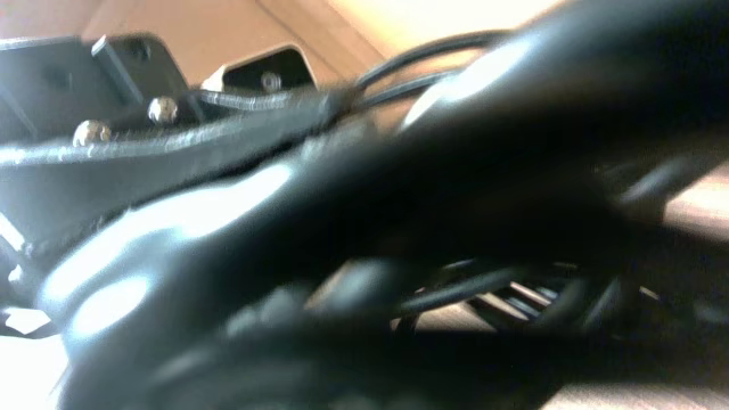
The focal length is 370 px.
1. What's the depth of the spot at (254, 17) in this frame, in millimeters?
~847 millimeters
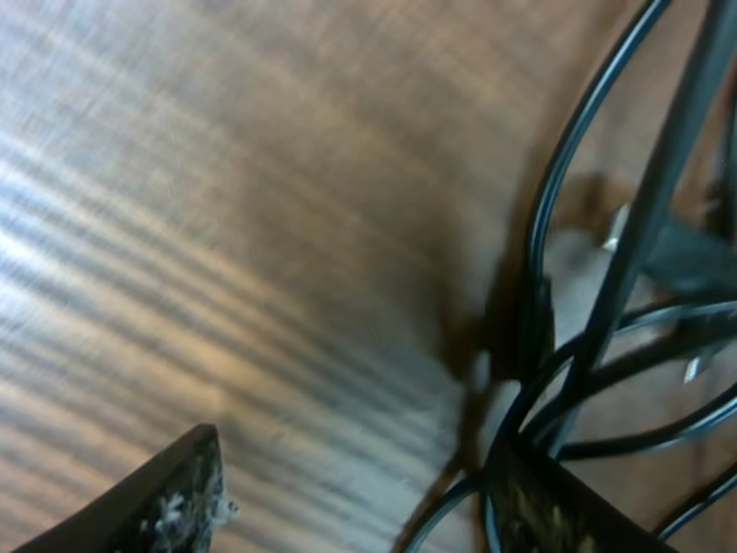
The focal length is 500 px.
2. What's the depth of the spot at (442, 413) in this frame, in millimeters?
~111 millimeters
